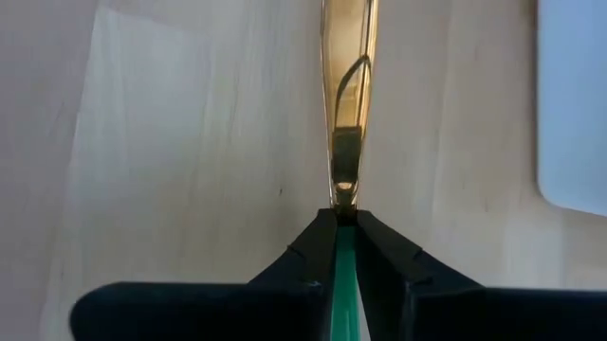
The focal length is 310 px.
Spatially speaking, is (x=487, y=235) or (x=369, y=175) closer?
(x=369, y=175)

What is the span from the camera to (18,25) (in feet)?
0.29

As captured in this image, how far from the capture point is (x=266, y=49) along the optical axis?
0.367ft

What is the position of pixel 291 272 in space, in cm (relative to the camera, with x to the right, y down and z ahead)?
(-0.3, 2.1, 6.4)

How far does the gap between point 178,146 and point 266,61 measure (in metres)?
0.04

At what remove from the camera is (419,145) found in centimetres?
13.5

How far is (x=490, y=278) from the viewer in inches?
5.89

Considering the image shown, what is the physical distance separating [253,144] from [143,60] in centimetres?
4.4

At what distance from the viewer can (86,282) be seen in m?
0.09

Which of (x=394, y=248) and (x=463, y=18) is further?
(x=463, y=18)

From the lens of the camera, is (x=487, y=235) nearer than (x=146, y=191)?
No

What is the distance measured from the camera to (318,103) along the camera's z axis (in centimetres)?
11.9

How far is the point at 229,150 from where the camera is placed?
0.351 feet

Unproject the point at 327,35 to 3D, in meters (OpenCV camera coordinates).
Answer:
(0.007, -0.047, 0.105)

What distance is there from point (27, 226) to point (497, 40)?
0.675ft

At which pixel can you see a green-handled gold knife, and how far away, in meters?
[346, 113], 0.103 meters

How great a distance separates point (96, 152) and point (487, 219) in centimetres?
16.5

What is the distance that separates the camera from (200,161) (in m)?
0.10
